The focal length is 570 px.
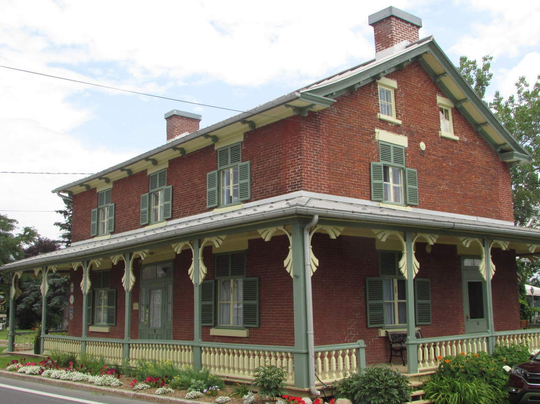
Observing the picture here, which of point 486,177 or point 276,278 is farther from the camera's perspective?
point 486,177

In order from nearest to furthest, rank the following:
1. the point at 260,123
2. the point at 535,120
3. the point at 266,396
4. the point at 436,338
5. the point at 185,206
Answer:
the point at 266,396, the point at 436,338, the point at 260,123, the point at 185,206, the point at 535,120

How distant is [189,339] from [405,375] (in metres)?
6.98

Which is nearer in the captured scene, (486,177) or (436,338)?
(436,338)

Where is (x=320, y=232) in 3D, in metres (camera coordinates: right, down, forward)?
(1.12, 0.66, 12.55)

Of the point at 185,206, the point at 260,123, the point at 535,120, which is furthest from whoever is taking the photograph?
the point at 535,120

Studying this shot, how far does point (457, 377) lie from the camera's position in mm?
11181

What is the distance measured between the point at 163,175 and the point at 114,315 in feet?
16.6

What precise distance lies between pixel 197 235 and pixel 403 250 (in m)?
4.42

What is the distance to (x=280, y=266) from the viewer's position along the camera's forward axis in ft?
42.5

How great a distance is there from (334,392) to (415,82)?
943cm

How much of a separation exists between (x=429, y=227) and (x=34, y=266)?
13822mm

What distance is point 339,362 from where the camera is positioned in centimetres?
1045

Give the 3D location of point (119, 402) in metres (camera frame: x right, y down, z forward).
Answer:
(-2.91, 3.87, 11.01)

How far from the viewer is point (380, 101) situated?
594 inches

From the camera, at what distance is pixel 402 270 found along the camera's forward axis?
11.6 m

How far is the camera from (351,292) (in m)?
13.1

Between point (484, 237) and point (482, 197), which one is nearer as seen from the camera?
point (484, 237)

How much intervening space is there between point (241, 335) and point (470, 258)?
272 inches

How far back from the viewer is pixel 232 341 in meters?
14.0

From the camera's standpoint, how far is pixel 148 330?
17.3m

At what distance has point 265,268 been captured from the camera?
43.8ft

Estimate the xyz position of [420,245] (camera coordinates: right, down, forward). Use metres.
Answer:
(3.92, 1.14, 14.78)
